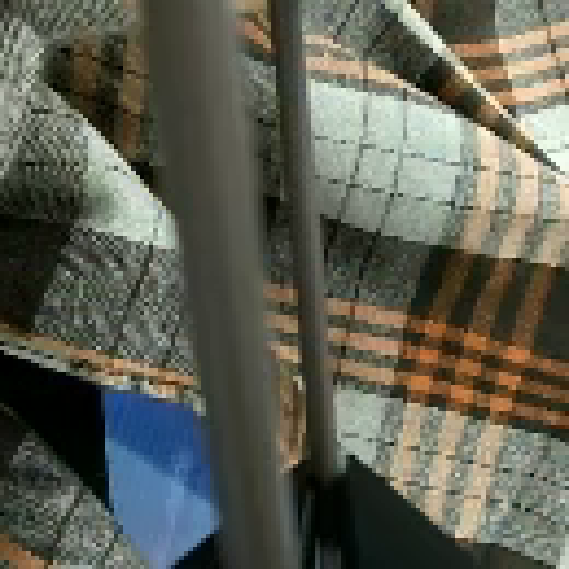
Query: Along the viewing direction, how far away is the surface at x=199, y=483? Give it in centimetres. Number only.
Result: 32.7
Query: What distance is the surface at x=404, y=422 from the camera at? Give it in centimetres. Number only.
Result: 35.7
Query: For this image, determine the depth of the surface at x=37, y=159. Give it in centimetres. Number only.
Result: 26.6
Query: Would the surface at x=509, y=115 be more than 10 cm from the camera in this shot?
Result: yes
